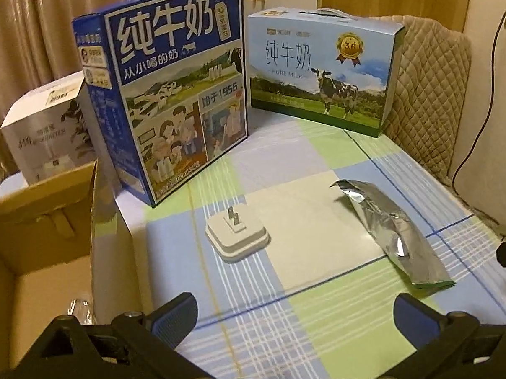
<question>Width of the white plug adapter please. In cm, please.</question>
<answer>Approximately 6.5 centimeters.</answer>
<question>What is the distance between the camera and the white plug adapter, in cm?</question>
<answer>Approximately 35.7 centimeters.</answer>
